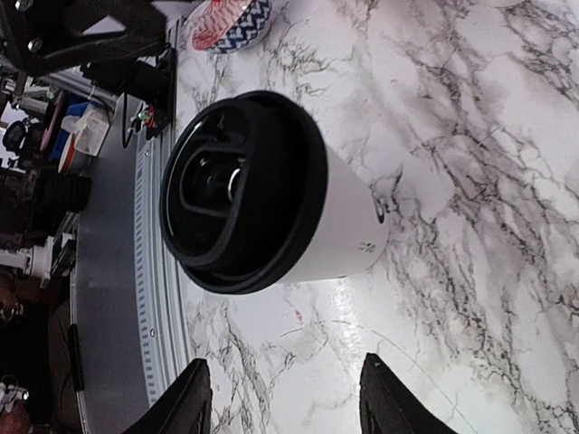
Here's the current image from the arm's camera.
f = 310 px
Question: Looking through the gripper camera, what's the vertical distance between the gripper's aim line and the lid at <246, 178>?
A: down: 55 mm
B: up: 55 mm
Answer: B

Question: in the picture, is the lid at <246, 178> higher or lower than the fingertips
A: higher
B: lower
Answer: A

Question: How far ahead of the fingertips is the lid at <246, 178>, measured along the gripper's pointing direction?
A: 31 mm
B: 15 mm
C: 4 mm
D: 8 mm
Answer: A

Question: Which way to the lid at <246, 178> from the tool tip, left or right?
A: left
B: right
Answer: A

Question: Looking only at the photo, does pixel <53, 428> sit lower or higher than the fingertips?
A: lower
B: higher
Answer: A

